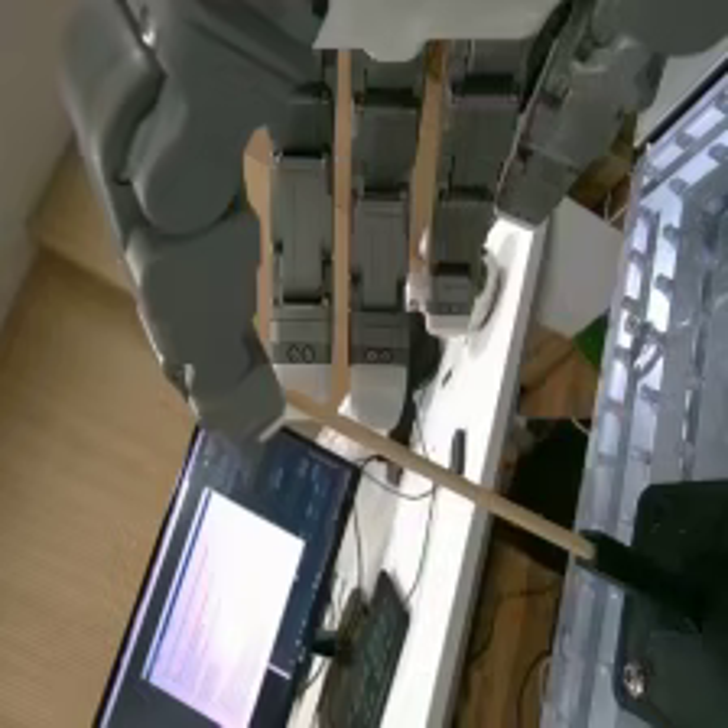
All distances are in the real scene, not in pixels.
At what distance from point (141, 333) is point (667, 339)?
2702 mm

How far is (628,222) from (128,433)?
261.8 cm

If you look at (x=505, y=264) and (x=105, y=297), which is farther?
(x=105, y=297)

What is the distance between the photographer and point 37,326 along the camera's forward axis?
244.0cm

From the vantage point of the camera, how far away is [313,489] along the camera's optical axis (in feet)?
2.788

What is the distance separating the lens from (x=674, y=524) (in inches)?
6.97

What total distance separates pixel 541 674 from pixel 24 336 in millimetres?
2773

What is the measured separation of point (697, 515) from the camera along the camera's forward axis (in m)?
0.169

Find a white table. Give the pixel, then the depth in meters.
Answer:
[430,570], 0.596 meters

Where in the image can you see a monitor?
(229, 570)

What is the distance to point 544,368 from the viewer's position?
6.488 ft

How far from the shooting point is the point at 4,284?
235.6cm

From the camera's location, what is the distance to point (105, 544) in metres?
2.314

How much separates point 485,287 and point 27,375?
265.6 cm

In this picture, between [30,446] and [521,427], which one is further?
[30,446]

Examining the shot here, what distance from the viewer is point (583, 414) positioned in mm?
1612

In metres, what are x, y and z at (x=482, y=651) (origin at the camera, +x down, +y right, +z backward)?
(0.823, 0.430, -1.671)

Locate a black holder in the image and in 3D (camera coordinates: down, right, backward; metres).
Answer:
(674,537), at (0.053, 0.121, -0.175)

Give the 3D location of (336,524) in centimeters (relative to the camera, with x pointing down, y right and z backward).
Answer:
(23.1, -6.1, -84.0)

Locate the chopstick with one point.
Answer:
(472, 492)

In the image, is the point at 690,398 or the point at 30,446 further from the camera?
the point at 30,446

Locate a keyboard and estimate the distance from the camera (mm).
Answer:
(365, 658), 691 mm
